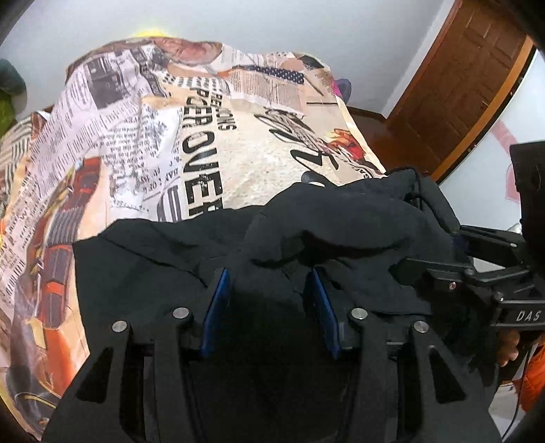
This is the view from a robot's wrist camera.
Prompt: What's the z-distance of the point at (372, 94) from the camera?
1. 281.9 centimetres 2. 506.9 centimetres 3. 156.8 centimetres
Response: 3. 156.8 centimetres

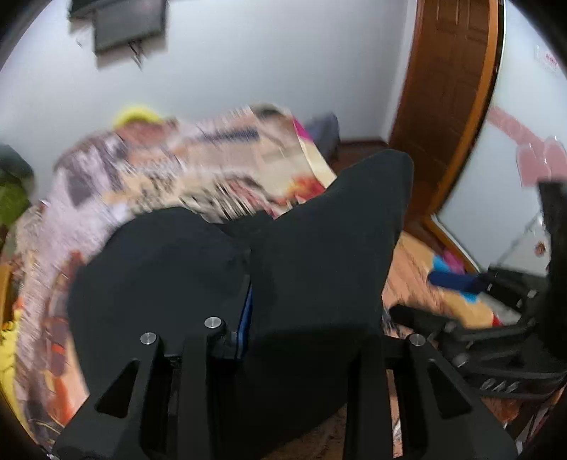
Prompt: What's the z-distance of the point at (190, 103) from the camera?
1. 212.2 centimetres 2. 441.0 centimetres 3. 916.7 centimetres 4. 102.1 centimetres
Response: 4. 102.1 centimetres

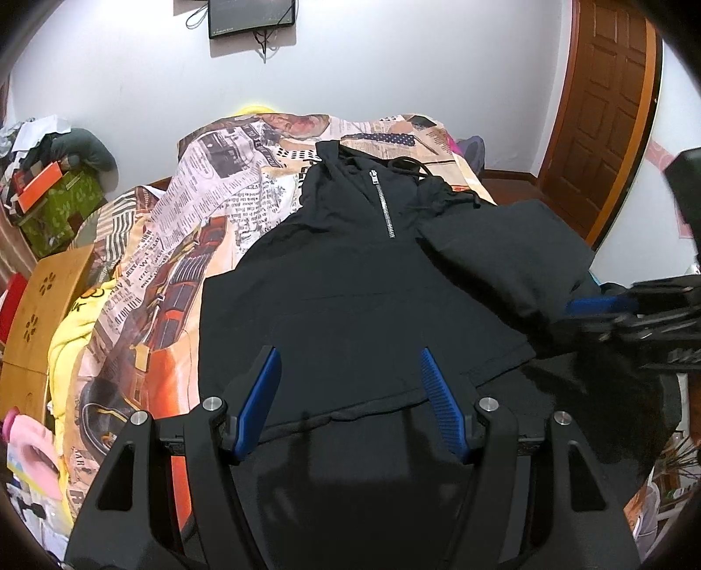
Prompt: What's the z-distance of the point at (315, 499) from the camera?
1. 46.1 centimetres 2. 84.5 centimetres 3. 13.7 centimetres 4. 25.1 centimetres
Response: 3. 13.7 centimetres

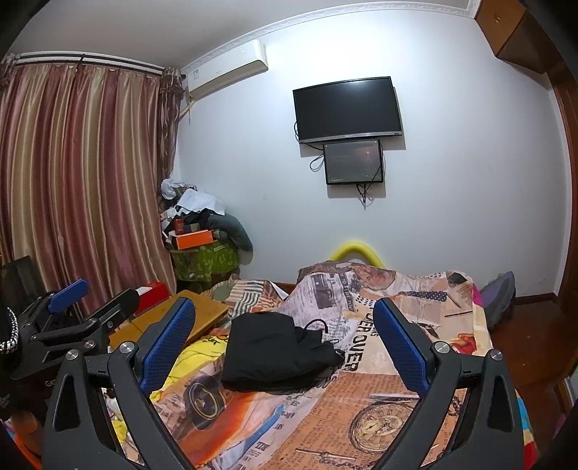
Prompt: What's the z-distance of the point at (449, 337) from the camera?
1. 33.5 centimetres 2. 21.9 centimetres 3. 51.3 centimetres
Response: 3. 51.3 centimetres

